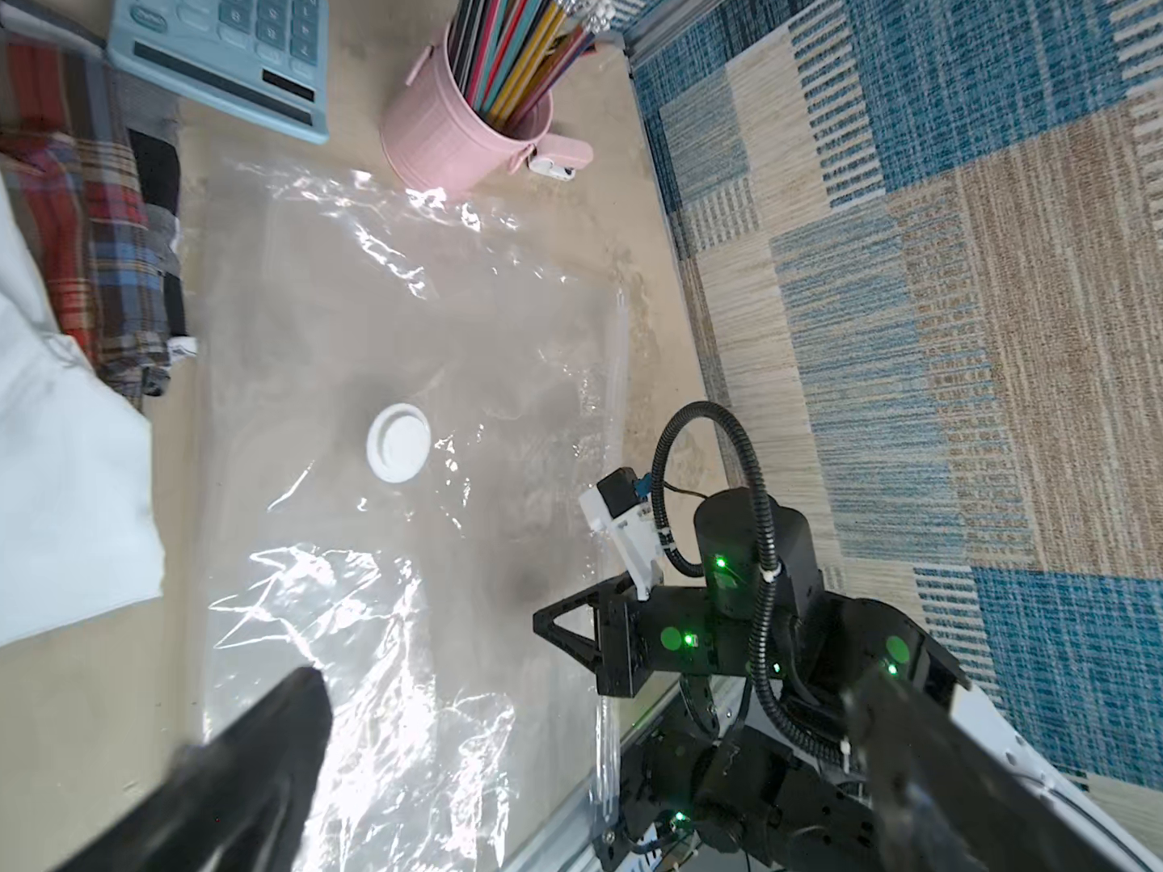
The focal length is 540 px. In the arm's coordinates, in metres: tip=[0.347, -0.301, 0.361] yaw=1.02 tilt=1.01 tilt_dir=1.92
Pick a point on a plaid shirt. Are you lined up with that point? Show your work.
Plaid shirt: pixel (36, 93)
Where the gripper would land, going straight down: (217, 587)
Offset right in the image ≈ -0.119 m
Offset up in the image ≈ 0.224 m
Image right, in the arm's axes = (cos(yaw), sin(yaw)) = (cos(1.02), sin(1.02)) = (0.523, 0.852)
Image up, in the arm's axes = (-sin(yaw), cos(yaw)) = (-0.852, 0.523)
Move = offset right × image right + offset up × image up = -0.119 × (0.523, 0.852) + 0.224 × (-0.852, 0.523) = (-0.253, 0.016) m
Goal = tip + move = (0.347, -0.301) + (-0.253, 0.016) = (0.094, -0.285) m
Distance to move = √((-0.253)² + 0.016²) = 0.254 m
Lined up (within 0.02 m)? 0.254 ≥ 0.02, so no
